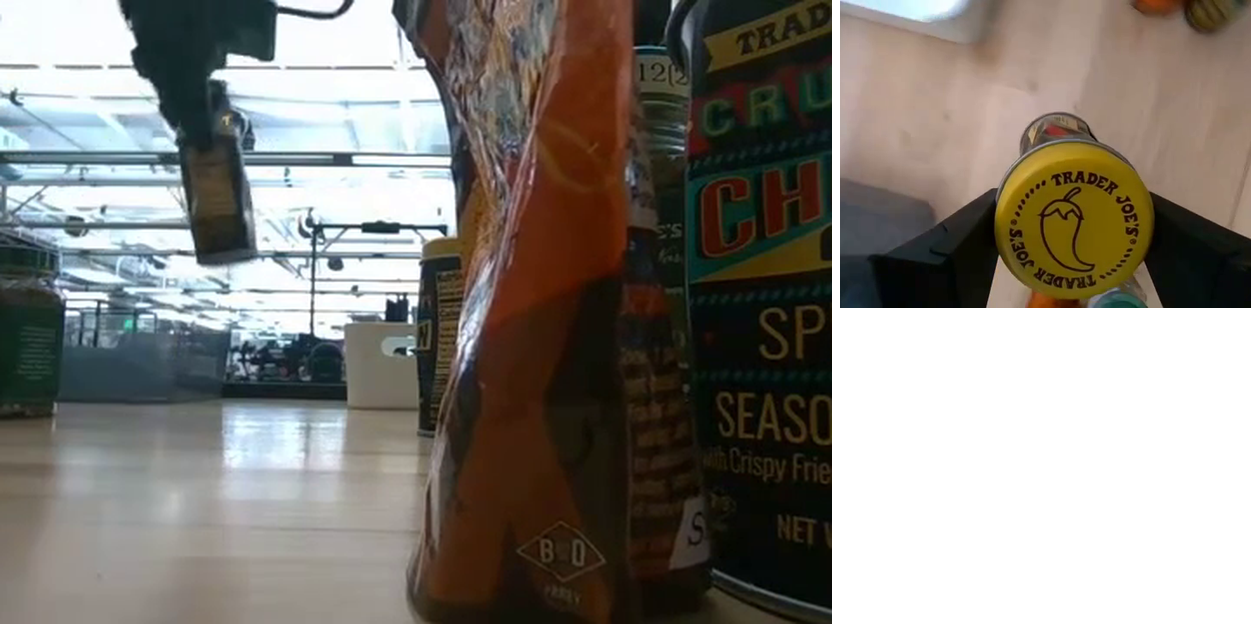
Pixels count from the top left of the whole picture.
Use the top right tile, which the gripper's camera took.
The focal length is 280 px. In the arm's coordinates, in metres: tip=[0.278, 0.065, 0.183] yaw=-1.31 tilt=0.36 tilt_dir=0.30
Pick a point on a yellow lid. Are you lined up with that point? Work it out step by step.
Yellow lid: pixel (1073, 217)
Where the gripper would land: (1066, 205)
Error right in the image: about -0.001 m
Error up in the image: about 0.001 m
Image right, in the arm's axes = (cos(yaw), sin(yaw)) = (cos(-1.31), sin(-1.31)) = (0.258, -0.966)
Image up, in the arm's axes = (-sin(yaw), cos(yaw)) = (0.966, 0.258)
Move = error right * image right + error up * image up = -0.001 * (0.258, -0.966) + 0.001 * (0.966, 0.258) = (0.001, 0.001) m
Goal = tip + move = (0.278, 0.065) + (0.001, 0.001) = (0.279, 0.066) m
Distance to move = sqrt(0.001^2 + 0.001^2) = 0.001 m
Lined up (within 0.02 m)? 0.001 < 0.02, so yes
